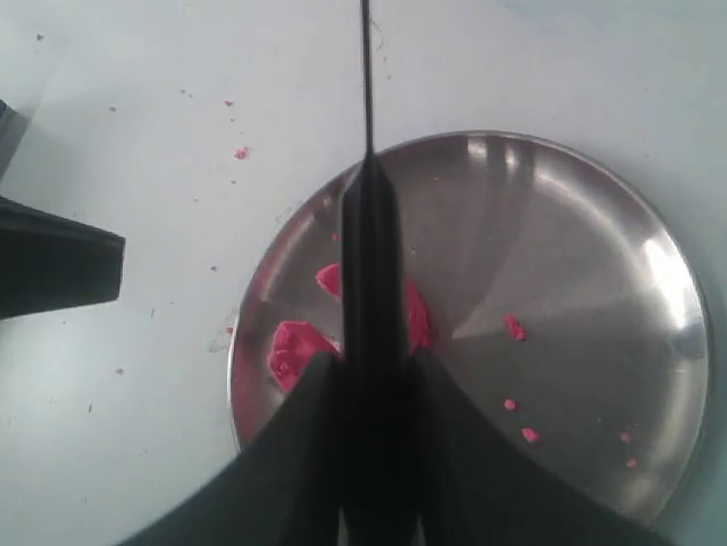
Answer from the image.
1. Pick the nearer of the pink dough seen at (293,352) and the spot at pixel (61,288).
The spot at pixel (61,288)
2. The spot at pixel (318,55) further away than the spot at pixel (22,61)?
No
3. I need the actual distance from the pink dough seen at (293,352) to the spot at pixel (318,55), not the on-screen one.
Around 0.286 m
